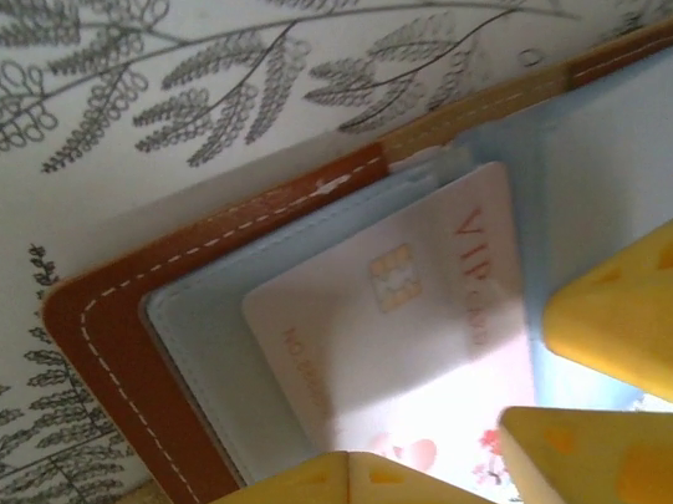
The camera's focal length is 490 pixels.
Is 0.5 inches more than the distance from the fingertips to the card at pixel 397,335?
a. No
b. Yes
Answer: a
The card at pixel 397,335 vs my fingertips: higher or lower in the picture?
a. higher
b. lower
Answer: a
